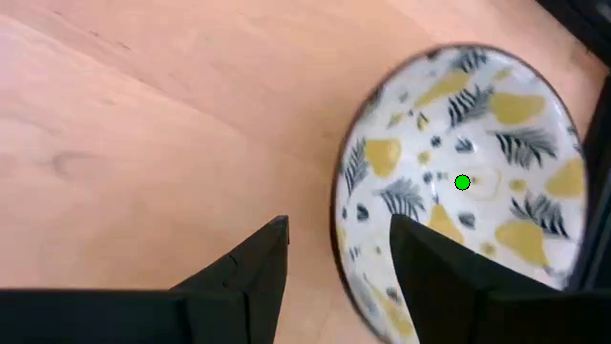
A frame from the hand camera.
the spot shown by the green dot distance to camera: 182 mm
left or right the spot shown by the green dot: right
